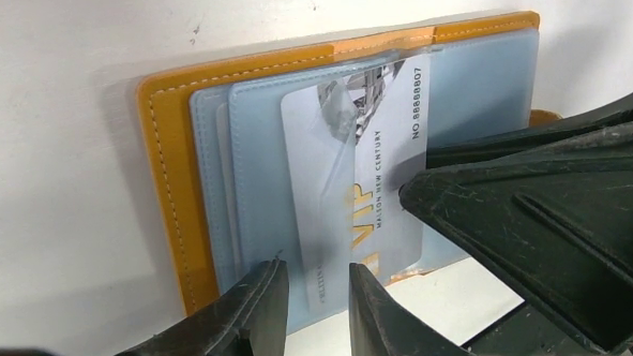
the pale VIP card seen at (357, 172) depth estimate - 0.149 m
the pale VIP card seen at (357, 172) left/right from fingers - 0.013 m right
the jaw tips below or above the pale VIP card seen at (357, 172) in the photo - below
